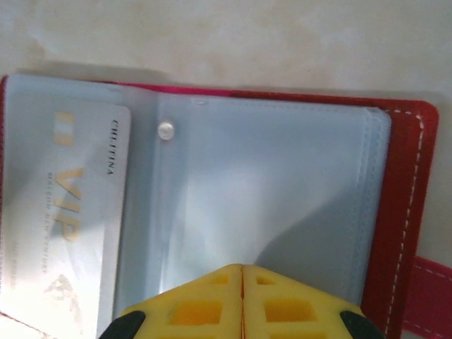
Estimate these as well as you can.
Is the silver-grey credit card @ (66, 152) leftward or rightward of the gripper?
Left.
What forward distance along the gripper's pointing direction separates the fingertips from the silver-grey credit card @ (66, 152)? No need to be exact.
Roughly 0.03 m.
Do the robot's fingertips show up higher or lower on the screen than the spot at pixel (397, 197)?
Lower.
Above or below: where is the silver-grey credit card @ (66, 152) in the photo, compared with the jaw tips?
Above.
